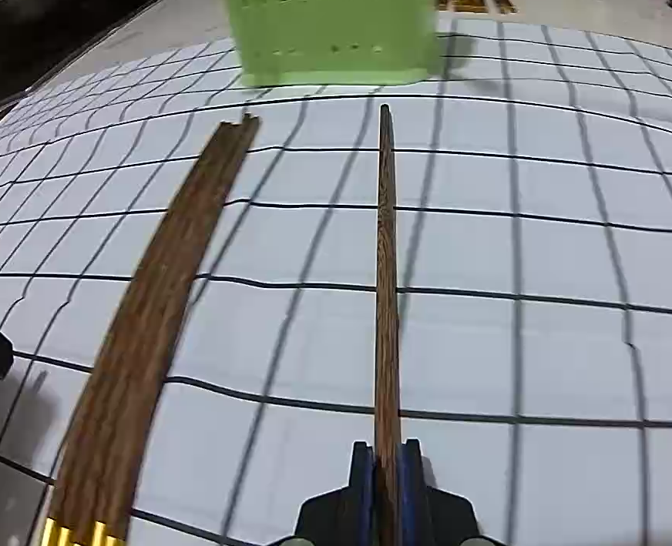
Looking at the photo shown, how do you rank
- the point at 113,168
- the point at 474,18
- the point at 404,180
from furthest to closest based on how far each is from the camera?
the point at 474,18 → the point at 113,168 → the point at 404,180

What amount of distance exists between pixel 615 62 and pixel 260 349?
0.33m

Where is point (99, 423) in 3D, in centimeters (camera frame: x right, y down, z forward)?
(-8.6, 5.0, 14.8)

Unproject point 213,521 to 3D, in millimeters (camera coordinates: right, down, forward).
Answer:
(-38, 71, 122)

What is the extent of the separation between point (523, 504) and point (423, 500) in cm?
4.1

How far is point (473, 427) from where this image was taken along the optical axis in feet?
0.42

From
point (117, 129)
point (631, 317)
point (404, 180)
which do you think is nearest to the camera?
point (631, 317)

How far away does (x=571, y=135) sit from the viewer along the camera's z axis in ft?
0.74

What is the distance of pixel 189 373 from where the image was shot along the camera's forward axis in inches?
6.27

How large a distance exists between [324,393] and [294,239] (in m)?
0.07

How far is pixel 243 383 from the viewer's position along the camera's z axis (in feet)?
0.50

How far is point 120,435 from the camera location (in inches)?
5.63

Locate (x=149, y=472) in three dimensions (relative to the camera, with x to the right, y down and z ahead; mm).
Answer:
(-62, 62, 135)

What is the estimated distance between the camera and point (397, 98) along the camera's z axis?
271 mm

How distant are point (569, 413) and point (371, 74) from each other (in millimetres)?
245

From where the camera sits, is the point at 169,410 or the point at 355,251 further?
the point at 355,251

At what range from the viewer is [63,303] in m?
0.20

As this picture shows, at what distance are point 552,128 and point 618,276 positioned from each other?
110mm

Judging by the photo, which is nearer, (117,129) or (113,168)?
(113,168)

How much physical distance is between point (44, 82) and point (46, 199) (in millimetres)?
425

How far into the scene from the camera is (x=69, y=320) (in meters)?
0.19

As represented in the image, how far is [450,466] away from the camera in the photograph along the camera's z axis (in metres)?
0.12

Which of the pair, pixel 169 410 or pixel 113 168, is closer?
pixel 169 410
